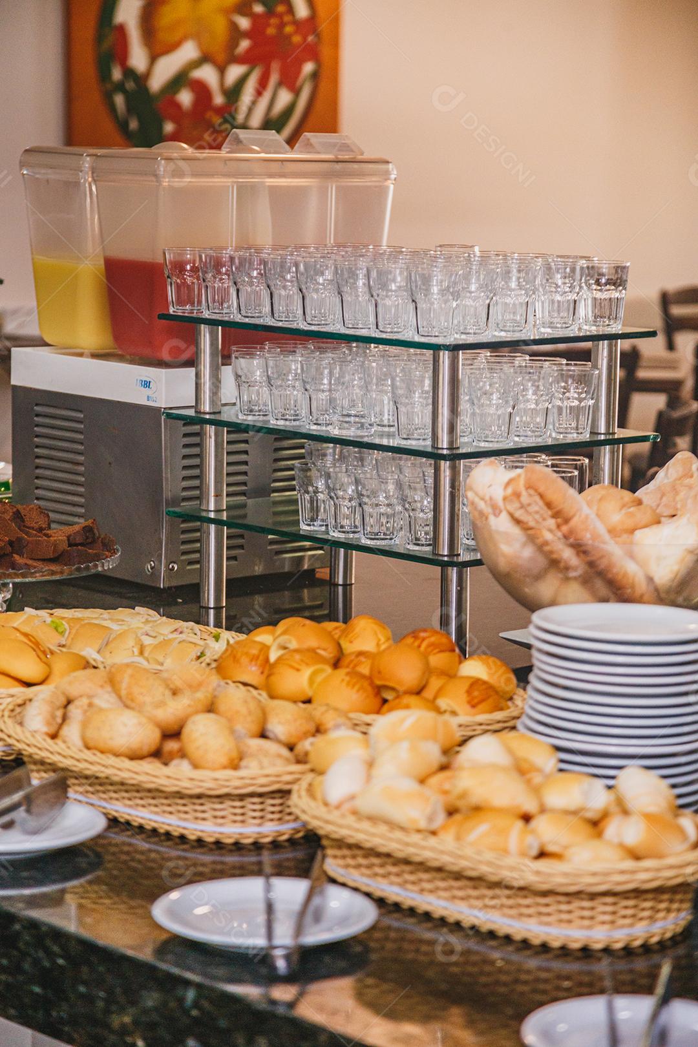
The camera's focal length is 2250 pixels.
[INFO] pixel (599,549) distance from viewpoint: 2.35 m
[INFO] Distance (the small white plate @ (247,912), the sandwich roll @ (492,832)): 0.22 m
[INFO] the white bread roll @ (401,804) depth value: 1.92 m
[INFO] nearest pick (the small white plate @ (247,912), the drinking glass @ (379,508)): the small white plate
